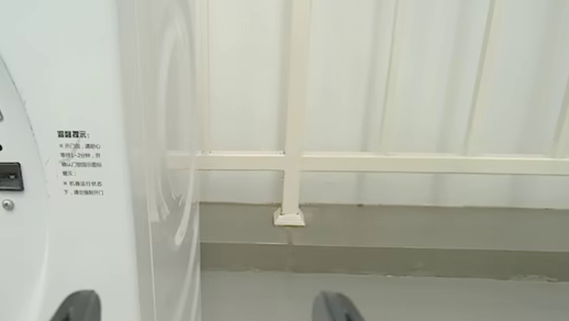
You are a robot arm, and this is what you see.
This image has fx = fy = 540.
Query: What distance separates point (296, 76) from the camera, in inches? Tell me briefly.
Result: The camera is separated from point (296, 76) by 50.5 inches.
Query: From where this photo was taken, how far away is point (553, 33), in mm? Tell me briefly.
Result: The range from the camera to point (553, 33) is 1375 millimeters.
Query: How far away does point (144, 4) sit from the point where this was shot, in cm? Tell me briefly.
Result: The distance between the lens and point (144, 4) is 40.1 centimeters.
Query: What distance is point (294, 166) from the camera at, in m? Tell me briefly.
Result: Point (294, 166) appears at a camera distance of 1.350 meters.
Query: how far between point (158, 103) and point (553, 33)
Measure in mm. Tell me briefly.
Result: The distance separating point (158, 103) and point (553, 33) is roughly 1164 millimeters.
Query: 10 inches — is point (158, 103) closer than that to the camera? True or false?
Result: False
